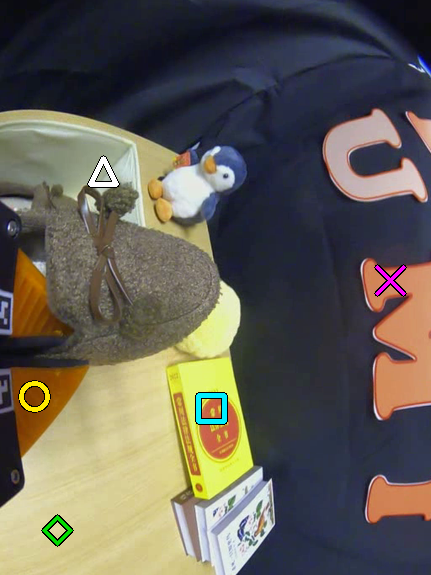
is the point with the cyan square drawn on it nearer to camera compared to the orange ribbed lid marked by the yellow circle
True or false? False.
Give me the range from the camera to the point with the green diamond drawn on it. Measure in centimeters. 21.2
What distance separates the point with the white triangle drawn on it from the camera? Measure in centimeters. 37.4
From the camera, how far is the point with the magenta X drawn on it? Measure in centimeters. 51.2
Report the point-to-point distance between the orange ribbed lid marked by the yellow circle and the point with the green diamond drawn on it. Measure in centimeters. 37.6
